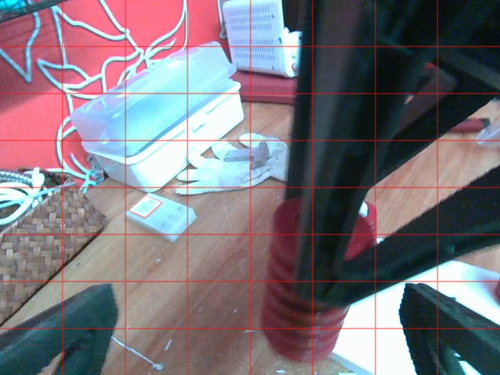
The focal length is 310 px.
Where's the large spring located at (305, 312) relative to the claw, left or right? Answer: I'd say right.
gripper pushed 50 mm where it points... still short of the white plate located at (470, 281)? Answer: yep
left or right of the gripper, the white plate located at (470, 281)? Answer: From what I can see, right.
